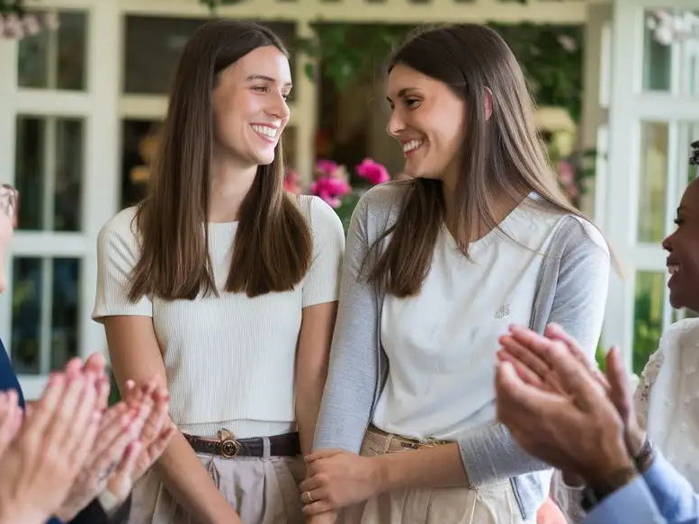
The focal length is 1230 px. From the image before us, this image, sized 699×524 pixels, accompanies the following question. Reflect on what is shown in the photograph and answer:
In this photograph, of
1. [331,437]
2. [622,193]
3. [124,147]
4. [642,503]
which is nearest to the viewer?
[642,503]

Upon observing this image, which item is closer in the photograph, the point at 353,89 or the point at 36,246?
the point at 36,246

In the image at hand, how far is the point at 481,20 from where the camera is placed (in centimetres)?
730

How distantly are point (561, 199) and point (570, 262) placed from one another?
14 centimetres

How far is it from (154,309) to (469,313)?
0.58 m

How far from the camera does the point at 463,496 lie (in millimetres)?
2047

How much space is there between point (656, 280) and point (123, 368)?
408 cm

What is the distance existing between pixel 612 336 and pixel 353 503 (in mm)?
3916

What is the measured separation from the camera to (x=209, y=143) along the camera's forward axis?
7.49ft

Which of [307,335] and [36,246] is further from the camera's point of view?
[36,246]

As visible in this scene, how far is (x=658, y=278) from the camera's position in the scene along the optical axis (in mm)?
5827

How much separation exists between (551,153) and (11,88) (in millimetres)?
3158

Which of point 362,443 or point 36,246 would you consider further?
point 36,246

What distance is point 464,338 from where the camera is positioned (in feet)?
6.74

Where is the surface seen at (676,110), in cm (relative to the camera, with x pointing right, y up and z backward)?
(152, 70, -574)

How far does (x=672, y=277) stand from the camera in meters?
1.90

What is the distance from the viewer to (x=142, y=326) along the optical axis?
2.21m

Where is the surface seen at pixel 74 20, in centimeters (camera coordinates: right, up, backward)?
(-131, 115, -583)

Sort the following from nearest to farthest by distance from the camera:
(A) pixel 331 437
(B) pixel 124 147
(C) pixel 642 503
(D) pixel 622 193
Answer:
(C) pixel 642 503 → (A) pixel 331 437 → (D) pixel 622 193 → (B) pixel 124 147

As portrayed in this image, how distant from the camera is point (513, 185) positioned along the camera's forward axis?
2.17 metres

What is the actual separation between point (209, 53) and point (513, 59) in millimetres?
560

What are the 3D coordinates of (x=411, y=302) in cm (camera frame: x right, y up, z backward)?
(11, -7, -212)

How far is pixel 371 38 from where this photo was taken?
6744mm
